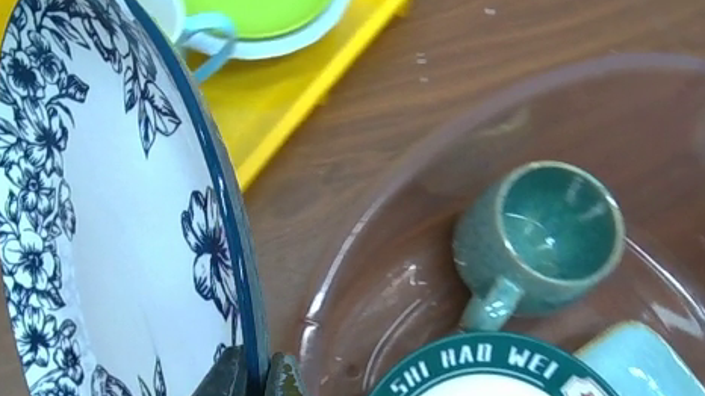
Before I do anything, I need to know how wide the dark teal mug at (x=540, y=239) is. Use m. 0.117
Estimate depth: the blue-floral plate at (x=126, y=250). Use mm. 224
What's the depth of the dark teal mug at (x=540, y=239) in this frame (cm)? 47.2
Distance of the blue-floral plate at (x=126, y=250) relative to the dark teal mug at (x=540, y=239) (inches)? 14.2
